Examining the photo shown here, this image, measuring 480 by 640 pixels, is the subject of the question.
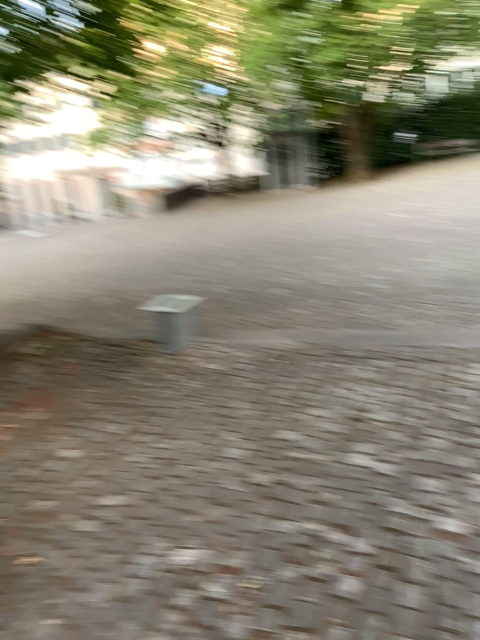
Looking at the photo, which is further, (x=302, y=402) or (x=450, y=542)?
(x=302, y=402)

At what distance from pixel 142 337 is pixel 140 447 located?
1.83 m

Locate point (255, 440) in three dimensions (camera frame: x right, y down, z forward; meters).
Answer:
(0.07, 0.65, 2.83)

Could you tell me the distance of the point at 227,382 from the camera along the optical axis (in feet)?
11.8

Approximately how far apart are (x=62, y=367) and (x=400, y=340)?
259cm

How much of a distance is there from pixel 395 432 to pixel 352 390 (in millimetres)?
571

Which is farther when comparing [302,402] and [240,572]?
[302,402]

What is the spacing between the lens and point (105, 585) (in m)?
1.96

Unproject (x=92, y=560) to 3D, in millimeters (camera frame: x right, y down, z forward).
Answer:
(-584, 952, 2096)

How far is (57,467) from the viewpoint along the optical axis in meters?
2.81

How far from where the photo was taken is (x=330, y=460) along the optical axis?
101 inches

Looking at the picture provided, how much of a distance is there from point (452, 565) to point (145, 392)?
2.28 meters

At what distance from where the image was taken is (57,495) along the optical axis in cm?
256

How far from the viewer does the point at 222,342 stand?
14.4ft

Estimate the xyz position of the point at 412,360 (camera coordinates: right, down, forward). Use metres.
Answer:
(1.15, 0.28, 3.56)

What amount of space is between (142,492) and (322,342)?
2.04 meters

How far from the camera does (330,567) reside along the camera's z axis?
6.24 ft

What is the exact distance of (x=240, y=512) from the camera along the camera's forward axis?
88.9 inches

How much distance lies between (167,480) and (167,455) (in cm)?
24

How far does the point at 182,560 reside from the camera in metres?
2.03
